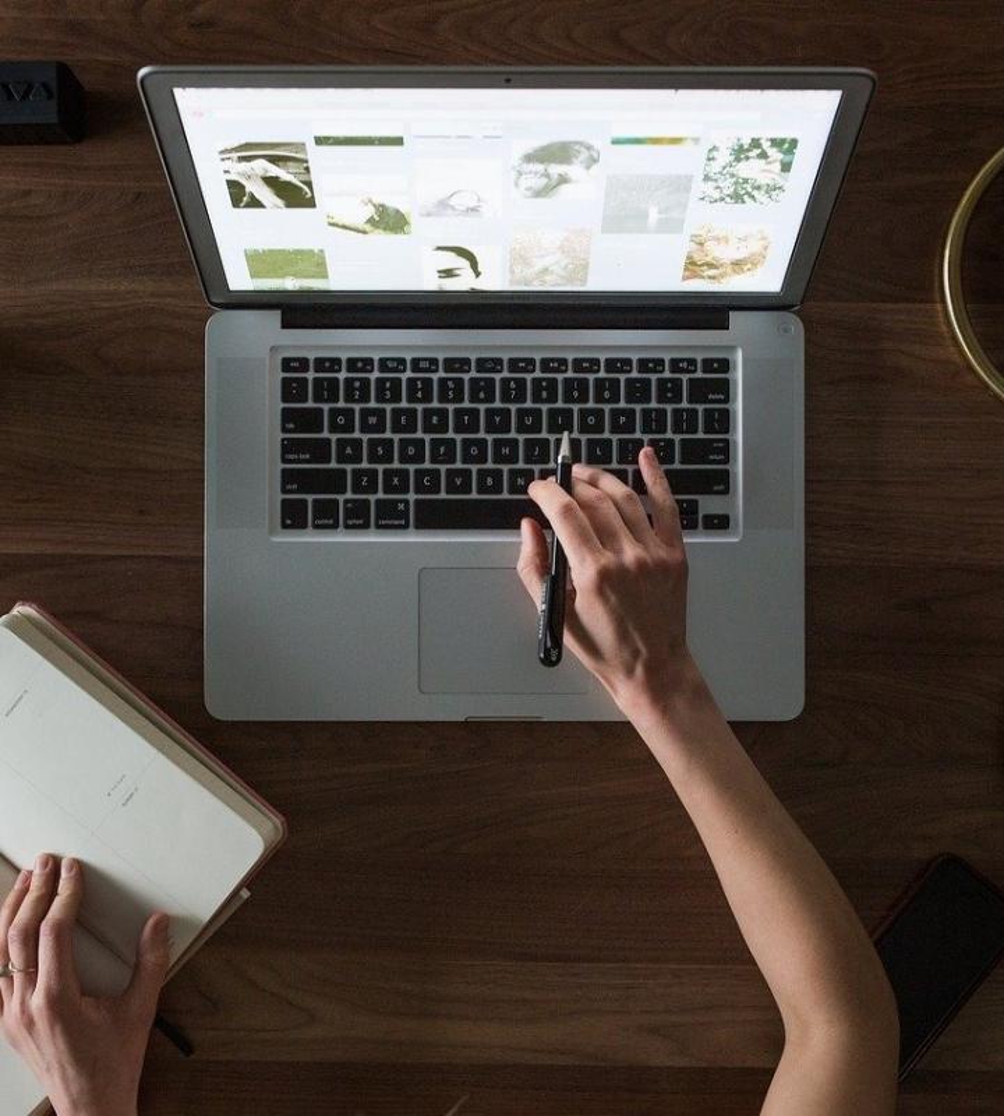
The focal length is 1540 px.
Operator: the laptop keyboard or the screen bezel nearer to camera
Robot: the screen bezel
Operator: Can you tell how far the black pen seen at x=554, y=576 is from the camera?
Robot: 0.860 m
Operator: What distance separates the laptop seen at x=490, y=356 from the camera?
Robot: 0.922 m
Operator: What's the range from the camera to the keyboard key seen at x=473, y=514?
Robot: 0.918 m
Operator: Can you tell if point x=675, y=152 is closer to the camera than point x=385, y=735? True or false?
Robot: true
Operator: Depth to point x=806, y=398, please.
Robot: 0.943 m
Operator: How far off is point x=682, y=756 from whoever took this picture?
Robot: 0.866 m
